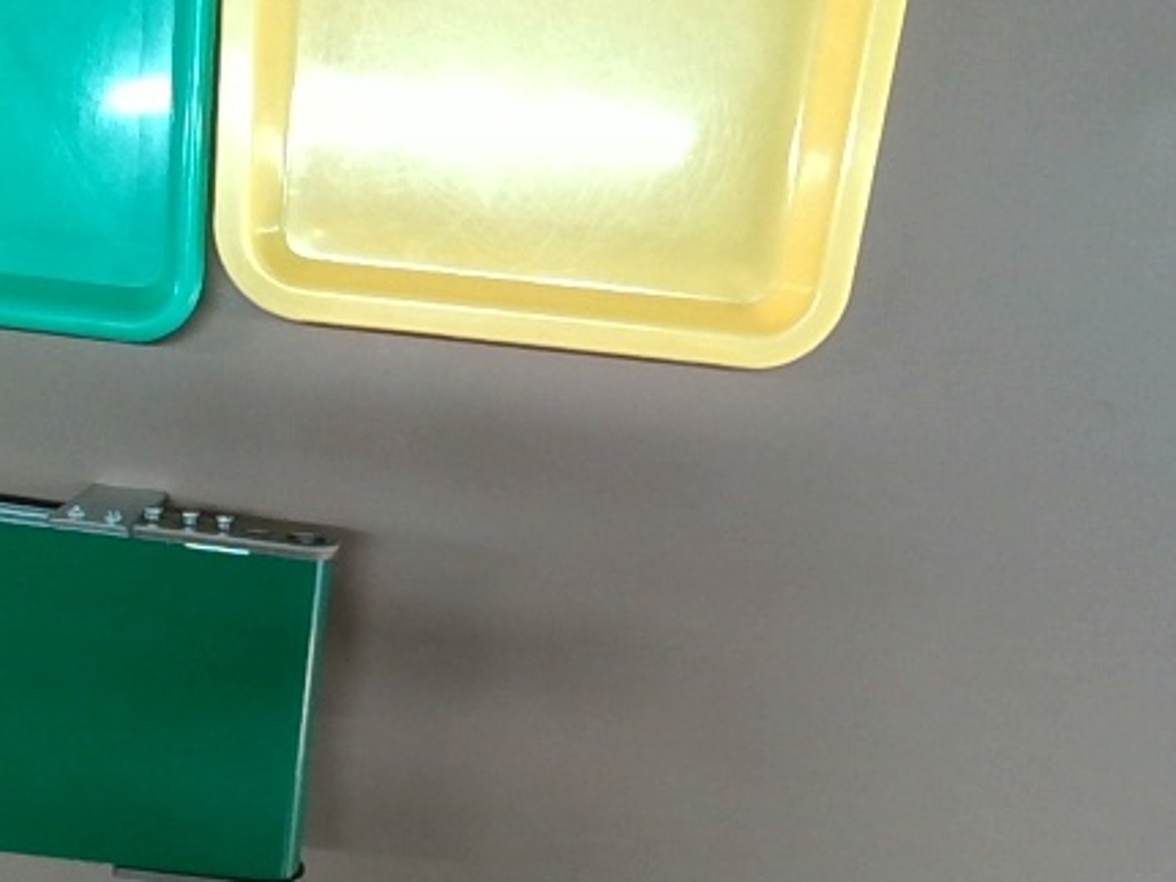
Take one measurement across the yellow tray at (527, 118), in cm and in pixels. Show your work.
Actual span ~ 26.6 cm
Edge pixels: (219, 129), (879, 129)
Span in the image = 879 - 219 = 660 px
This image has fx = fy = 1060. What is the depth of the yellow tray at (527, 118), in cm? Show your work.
Depth = focal length * actual span / span in the image = 1060 * 26.6 / 660 = 42.7 cm
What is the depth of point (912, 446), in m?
0.486
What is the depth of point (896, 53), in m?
0.440
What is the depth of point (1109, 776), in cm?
53.5
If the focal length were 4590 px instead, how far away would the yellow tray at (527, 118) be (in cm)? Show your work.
Depth = focal length * actual span / span in the image = 4590 * 26.6 / 660 = 185.0 cm
